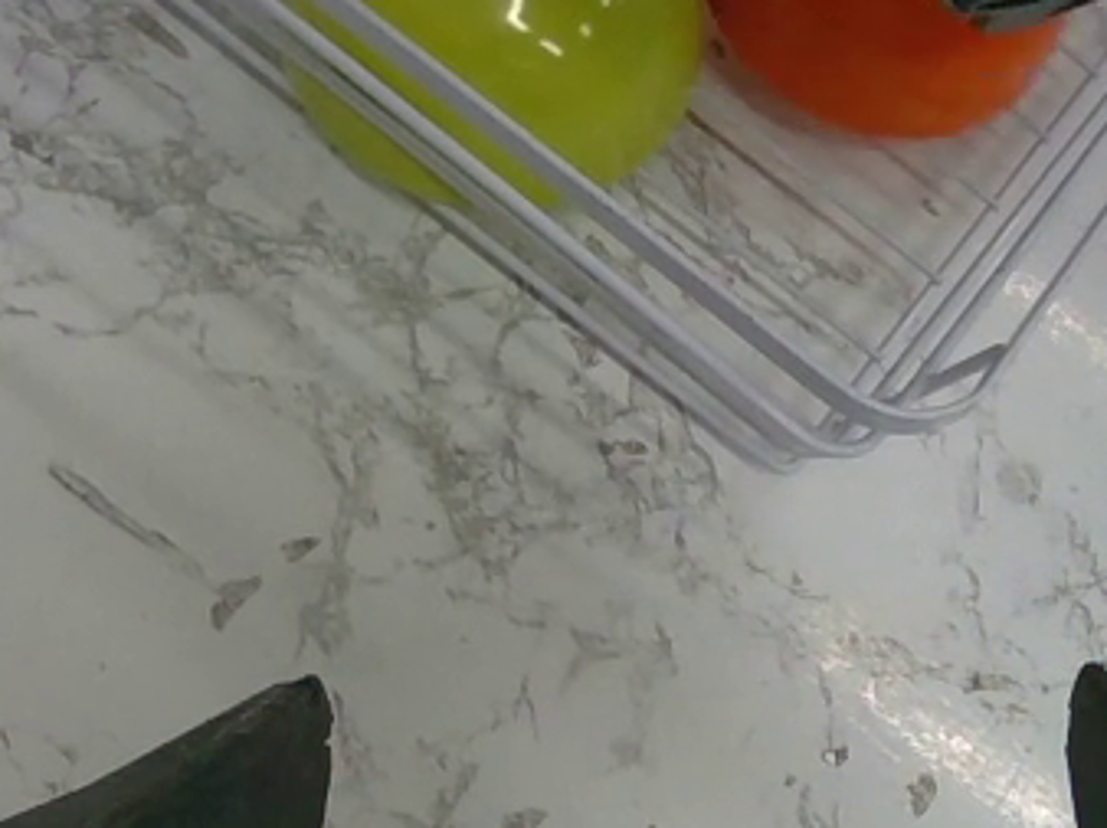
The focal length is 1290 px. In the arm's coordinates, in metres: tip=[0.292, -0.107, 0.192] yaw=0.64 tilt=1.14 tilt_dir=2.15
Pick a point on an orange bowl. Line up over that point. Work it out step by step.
Orange bowl: pixel (826, 4)
Going straight down, the gripper lands at: (623, 806)
Offset right in the image: about 0.047 m
Offset up in the image: about 0.193 m
Image right, in the arm's axes = (cos(yaw), sin(yaw)) = (cos(0.64), sin(0.64)) = (0.802, 0.597)
Image up, in the arm's axes = (-sin(yaw), cos(yaw)) = (-0.597, 0.802)
Move = offset right * image right + offset up * image up = 0.047 * (0.802, 0.597) + 0.193 * (-0.597, 0.802) = (-0.078, 0.183) m
New position = tip + move = (0.292, -0.107) + (-0.078, 0.183) = (0.214, 0.076) m
Distance to move = sqrt((-0.078)^2 + 0.183^2) = 0.199 m
Lined up before moving (within 0.02 m)? 0.199 >= 0.02, so no
